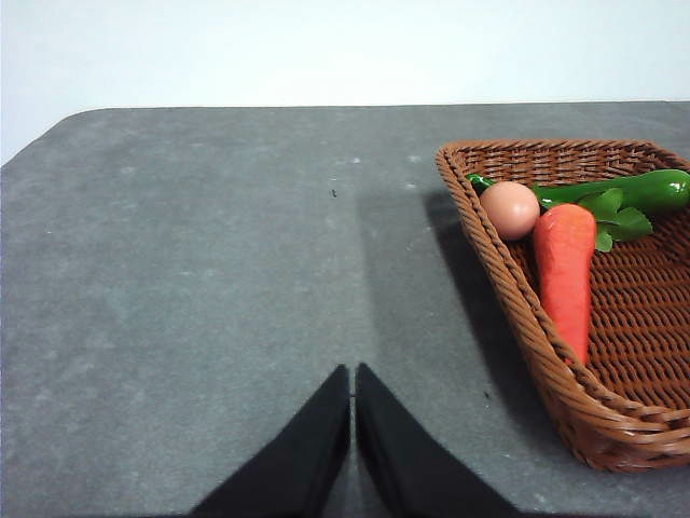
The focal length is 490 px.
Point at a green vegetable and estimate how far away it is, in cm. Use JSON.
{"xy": [635, 193], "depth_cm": 36.4}
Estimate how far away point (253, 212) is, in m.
0.441
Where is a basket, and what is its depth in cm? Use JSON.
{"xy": [507, 280], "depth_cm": 25.4}
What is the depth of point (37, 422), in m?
0.251
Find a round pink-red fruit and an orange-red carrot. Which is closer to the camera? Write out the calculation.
Round pink-red fruit: pixel (509, 208), depth ≈ 35.3 cm
Orange-red carrot: pixel (565, 275), depth ≈ 29.2 cm
Comparison: 29.2 < 35.3
Answer: orange-red carrot
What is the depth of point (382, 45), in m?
0.681
